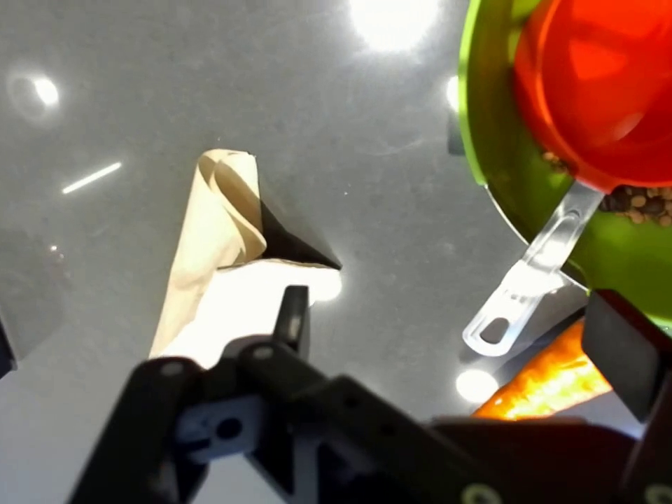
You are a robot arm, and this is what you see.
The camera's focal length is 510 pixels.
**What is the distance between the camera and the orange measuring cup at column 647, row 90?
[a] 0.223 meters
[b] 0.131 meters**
[a] 0.223 meters

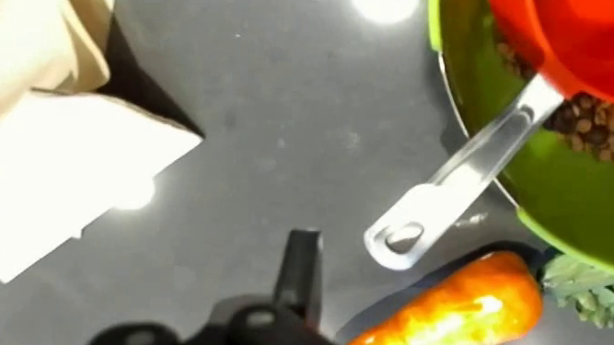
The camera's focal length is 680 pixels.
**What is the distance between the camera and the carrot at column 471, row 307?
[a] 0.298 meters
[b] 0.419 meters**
[a] 0.298 meters

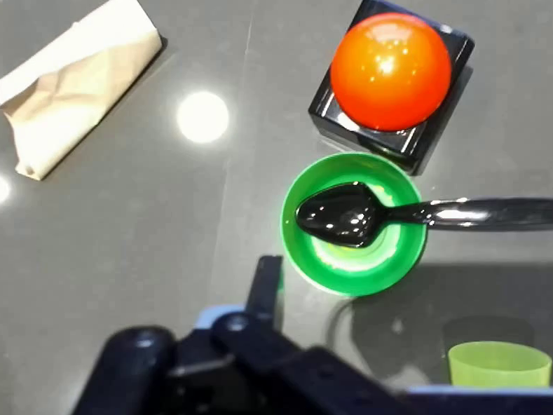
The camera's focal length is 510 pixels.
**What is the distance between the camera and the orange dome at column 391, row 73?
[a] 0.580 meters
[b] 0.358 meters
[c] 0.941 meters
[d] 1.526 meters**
[b] 0.358 meters

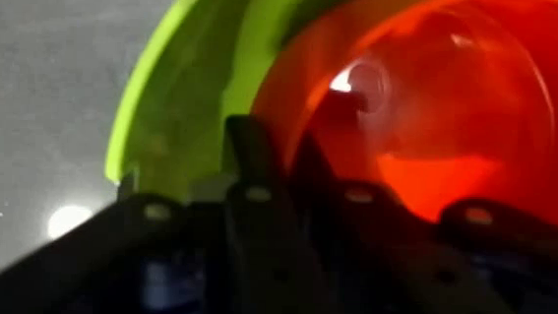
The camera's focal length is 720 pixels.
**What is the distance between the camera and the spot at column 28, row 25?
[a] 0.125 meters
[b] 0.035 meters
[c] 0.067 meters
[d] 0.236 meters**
[d] 0.236 meters

